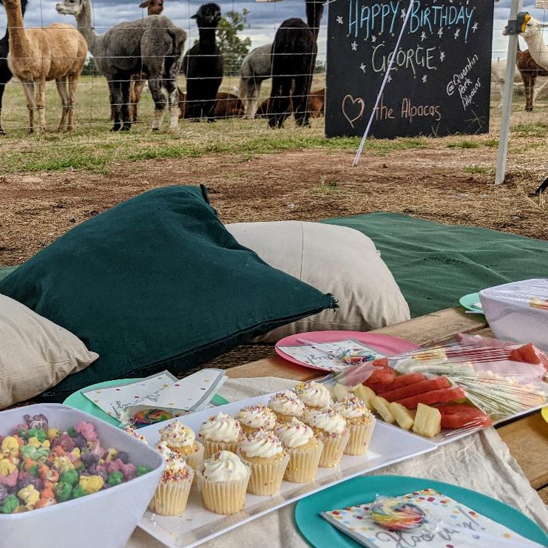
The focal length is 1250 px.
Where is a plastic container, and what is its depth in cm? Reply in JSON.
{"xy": [38, 529], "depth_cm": 103.8}
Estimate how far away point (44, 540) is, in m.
1.050
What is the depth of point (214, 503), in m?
1.191
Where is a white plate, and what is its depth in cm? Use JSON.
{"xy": [289, 493], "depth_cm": 122.3}
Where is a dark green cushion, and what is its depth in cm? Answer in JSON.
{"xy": [157, 288], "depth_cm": 184.5}
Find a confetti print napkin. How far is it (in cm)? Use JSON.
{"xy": [438, 538], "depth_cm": 115.1}
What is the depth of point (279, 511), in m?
1.209
